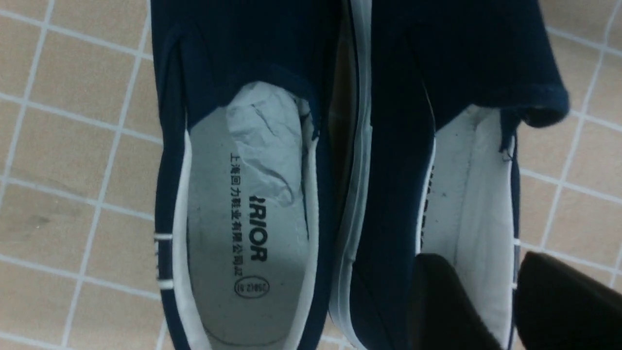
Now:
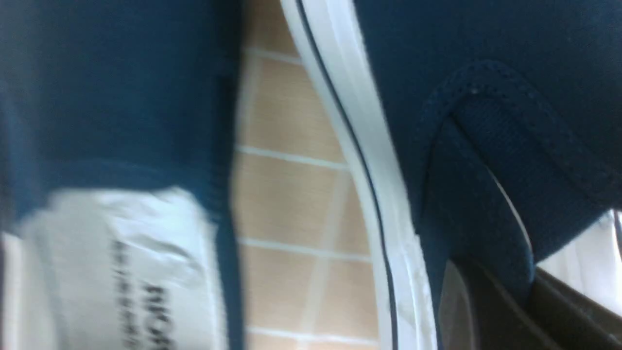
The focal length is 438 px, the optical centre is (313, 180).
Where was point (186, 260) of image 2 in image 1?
[283, 184]
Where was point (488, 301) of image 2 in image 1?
on the gripper
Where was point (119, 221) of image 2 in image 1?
[240, 147]
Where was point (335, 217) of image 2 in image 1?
hidden
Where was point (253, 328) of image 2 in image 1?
hidden
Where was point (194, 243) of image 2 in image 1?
[291, 171]
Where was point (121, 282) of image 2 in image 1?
[233, 196]
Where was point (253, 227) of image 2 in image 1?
hidden
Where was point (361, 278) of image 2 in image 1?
hidden
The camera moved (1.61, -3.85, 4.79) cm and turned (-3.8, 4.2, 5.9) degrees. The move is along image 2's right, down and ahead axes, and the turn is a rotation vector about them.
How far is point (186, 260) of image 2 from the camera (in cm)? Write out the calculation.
In image 1: (283, 184)
Lens distortion: small
Without the rotation = (283, 184) rotated by (3.8, -4.2, -5.9) degrees = (250, 160)
Disparity in y = 160 - 260 = -100 px
Pixels from centre = 160 - 180 = -20 px
Depth = (focal length * move down - pixels from centre * move ahead) / disparity = (438 * (-3.85) - (-20) * 4.79) / (-100) = (-1686.3 - (-95.8)) / (-100) = -1590.5 / (-100) = 15.9 cm
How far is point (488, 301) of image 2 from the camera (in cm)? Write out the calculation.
In image 1: it moves with the camera, so can't triangulate
Depth ≈ 8.9 cm
